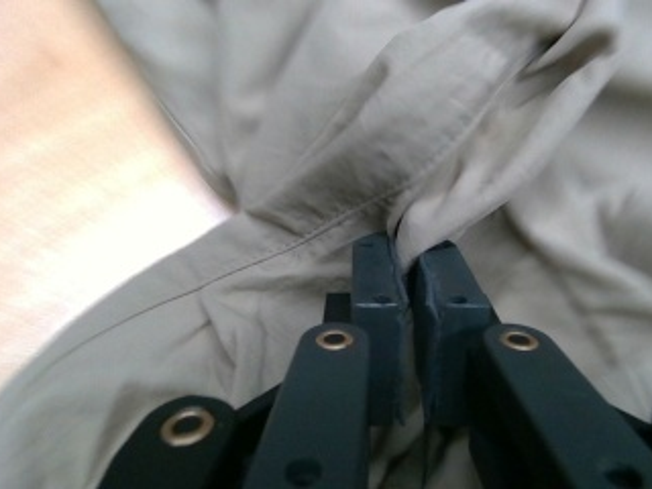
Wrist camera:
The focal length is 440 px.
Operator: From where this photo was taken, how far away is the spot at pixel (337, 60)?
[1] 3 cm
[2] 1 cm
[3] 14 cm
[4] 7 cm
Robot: [3]
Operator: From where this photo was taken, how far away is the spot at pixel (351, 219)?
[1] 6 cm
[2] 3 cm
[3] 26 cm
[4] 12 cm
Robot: [4]
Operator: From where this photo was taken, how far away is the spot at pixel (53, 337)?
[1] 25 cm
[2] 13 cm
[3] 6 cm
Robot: [2]
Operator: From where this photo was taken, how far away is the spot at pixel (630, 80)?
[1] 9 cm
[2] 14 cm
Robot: [2]
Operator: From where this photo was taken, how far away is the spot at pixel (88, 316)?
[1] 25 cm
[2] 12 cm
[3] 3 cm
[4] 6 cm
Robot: [2]
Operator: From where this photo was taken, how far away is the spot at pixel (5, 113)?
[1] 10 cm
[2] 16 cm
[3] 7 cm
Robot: [2]
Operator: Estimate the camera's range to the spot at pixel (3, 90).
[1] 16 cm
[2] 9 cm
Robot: [1]
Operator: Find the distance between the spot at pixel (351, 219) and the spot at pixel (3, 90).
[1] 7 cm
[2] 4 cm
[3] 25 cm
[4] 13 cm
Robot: [4]
